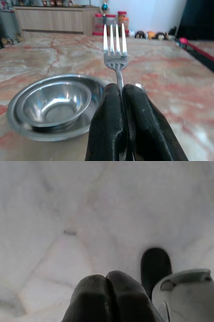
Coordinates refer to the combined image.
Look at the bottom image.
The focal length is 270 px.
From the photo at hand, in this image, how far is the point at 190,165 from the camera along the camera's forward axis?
0.664 meters

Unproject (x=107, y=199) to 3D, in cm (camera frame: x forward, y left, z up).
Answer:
(66.3, -0.1, 10.2)

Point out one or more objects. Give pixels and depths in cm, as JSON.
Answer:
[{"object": "pale stone floor", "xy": [6, 207], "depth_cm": 67.0}]

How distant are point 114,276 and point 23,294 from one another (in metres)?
0.623

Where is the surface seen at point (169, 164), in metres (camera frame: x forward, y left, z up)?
(0.664, -0.147, 0.180)

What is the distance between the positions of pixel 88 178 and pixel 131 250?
204mm

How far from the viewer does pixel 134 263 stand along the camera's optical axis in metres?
0.658

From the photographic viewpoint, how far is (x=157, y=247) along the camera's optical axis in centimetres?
65.8

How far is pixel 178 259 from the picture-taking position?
0.655 metres

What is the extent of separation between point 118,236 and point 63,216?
0.145 meters

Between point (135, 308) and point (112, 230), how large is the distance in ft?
1.952

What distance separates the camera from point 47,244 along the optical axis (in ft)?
2.181

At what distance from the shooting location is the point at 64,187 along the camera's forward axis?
2.187ft

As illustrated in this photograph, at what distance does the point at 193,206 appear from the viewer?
0.660 meters

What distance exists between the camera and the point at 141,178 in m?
0.664
